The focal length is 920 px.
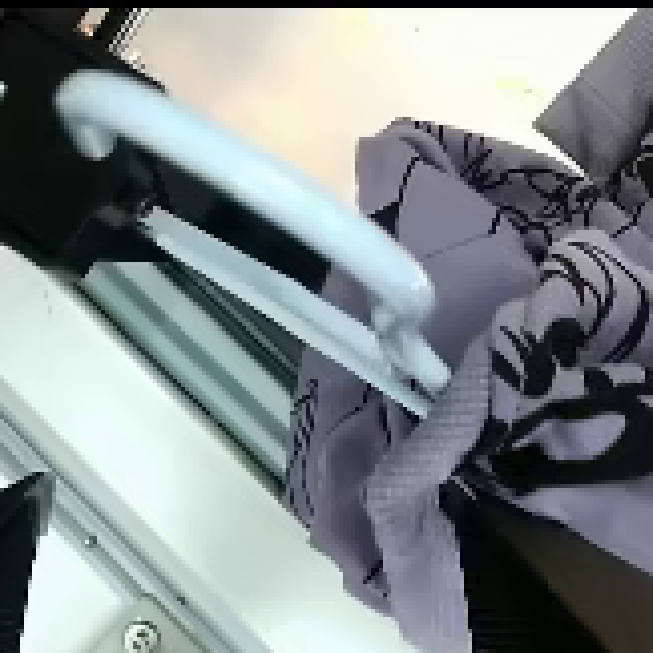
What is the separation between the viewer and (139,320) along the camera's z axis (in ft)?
1.62

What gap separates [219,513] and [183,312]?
10.9 cm

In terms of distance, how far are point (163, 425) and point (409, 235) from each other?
0.17 meters

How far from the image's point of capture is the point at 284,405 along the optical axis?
47.2cm

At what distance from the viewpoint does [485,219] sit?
0.41m

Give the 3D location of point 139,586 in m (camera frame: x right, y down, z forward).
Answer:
(-0.103, 0.143, 0.495)

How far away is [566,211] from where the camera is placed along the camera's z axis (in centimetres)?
41.7

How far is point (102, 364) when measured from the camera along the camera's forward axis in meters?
0.50

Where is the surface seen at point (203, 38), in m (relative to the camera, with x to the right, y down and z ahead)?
(-0.064, -0.150, 0.489)

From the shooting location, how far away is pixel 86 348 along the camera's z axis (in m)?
0.50

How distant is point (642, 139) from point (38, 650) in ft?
1.36

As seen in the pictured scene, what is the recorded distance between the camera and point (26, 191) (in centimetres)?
20.5

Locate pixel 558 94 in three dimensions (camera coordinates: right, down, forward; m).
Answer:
(0.104, -0.105, 0.441)

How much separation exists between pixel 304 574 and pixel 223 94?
0.25 m

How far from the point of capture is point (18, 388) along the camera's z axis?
20.23 inches

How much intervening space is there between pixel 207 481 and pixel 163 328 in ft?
0.28

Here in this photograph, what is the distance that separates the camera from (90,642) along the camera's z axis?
1.645 ft

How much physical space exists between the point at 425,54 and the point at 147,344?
202 millimetres
